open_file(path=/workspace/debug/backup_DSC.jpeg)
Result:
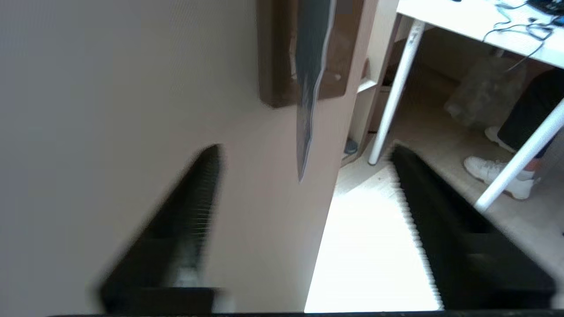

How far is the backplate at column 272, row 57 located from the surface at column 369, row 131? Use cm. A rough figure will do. roughly 139 cm
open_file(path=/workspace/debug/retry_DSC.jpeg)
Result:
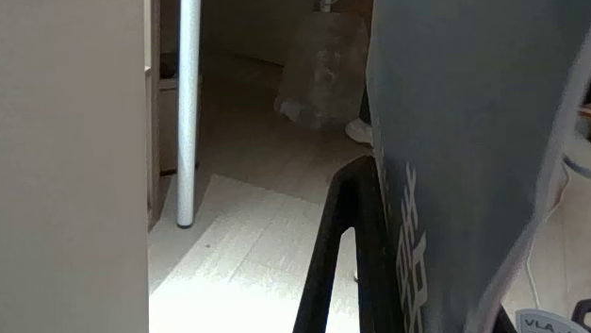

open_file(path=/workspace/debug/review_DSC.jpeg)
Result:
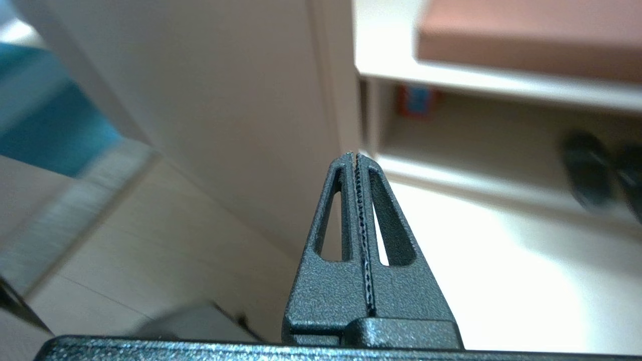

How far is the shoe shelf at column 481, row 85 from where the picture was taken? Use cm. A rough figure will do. roughly 70 cm
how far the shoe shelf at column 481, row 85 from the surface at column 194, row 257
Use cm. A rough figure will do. roughly 92 cm
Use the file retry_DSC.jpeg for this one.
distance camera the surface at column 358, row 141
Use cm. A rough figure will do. roughly 201 cm
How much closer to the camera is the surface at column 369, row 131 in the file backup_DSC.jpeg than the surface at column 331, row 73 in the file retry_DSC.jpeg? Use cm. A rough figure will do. 43 cm
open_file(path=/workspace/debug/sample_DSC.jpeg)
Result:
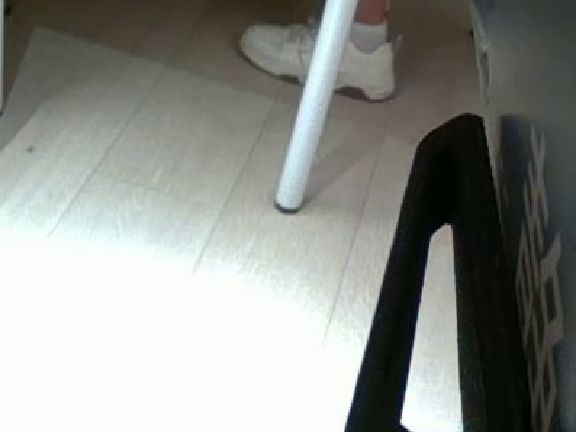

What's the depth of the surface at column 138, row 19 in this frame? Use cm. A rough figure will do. roughly 171 cm
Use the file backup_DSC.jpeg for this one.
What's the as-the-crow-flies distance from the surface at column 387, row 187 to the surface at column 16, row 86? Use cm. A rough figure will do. roughly 130 cm
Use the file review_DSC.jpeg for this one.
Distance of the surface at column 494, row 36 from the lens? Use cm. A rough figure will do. roughly 65 cm
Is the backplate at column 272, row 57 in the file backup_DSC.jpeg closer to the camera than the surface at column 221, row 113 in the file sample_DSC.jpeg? yep
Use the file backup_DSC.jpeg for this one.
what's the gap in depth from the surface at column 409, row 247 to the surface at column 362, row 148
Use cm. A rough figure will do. roughly 34 cm
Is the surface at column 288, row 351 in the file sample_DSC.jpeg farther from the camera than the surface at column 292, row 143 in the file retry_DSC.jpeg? nope
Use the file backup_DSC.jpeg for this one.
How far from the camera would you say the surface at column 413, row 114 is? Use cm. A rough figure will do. roughly 167 cm
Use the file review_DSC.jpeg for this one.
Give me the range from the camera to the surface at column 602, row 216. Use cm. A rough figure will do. roughly 86 cm
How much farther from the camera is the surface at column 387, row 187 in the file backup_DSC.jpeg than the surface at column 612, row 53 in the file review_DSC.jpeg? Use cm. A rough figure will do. 71 cm
